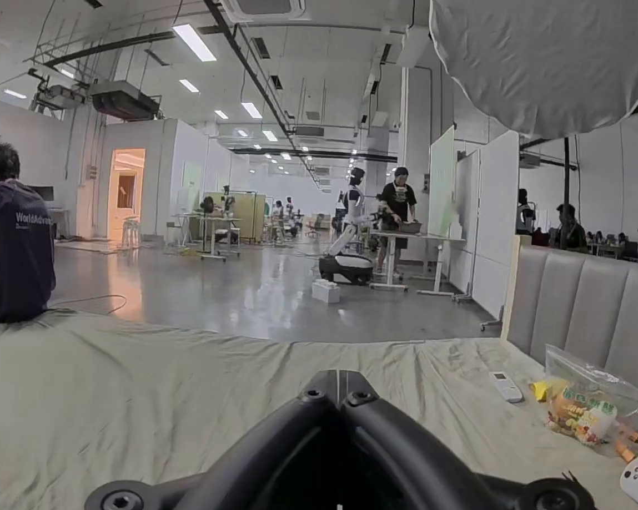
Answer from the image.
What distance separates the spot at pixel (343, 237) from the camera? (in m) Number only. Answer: 4.16
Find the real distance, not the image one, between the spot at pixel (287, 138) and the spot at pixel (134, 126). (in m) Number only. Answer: 3.76
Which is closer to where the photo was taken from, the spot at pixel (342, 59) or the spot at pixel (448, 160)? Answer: spot at pixel (448, 160)
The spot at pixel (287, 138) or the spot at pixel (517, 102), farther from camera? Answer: spot at pixel (287, 138)
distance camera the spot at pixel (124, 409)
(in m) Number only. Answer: 0.53
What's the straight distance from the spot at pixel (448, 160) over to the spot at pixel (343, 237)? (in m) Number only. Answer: 1.74
